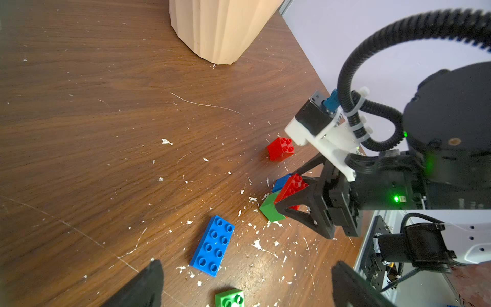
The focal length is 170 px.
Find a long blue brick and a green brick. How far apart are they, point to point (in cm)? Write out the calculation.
Long blue brick: pixel (207, 259), depth ≈ 20.8 cm
Green brick: pixel (224, 296), depth ≈ 20.6 cm
Offset across the image ≈ 4.6 cm
Depth offset = 20.8 - 20.6 = 0.2 cm
Straight-line distance = √(offset across the image² + depth offset²) = √(4.6² + 0.2²) = 4.6 cm
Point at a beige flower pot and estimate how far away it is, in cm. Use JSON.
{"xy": [217, 27], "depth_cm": 28.2}
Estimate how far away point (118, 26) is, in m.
0.272
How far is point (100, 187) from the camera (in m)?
0.192
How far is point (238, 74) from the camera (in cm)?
39.3
